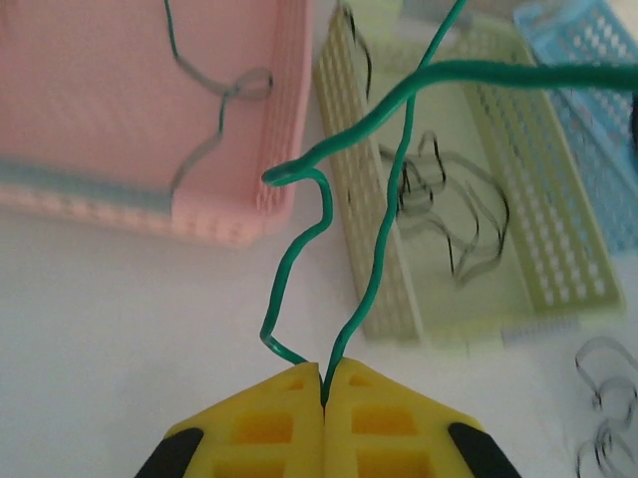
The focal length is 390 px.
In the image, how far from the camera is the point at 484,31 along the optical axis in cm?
37.9

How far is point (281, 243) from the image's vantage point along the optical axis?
0.308 meters

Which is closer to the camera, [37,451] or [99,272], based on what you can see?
[37,451]

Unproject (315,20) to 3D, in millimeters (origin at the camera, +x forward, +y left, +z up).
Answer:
(394, 4, 221)

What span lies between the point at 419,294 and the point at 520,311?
117 millimetres

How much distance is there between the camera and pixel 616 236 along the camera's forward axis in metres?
0.410

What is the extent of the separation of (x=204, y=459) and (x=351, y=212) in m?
0.267

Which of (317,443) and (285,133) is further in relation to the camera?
(285,133)

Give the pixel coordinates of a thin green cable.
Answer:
(384, 229)

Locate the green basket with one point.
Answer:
(384,289)

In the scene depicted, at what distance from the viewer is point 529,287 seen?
38.6 centimetres

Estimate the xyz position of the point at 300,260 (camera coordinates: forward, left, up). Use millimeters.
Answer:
(309, 15, -17)

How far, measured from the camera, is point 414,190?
0.372 m

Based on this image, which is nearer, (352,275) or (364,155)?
(364,155)

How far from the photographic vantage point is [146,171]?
0.282 m

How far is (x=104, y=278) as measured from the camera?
9.96 inches

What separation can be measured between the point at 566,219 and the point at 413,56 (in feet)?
0.703

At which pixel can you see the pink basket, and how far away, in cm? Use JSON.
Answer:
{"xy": [229, 214], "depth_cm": 21.0}

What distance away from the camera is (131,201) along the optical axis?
19.3 centimetres

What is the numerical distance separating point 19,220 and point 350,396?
26.3 cm
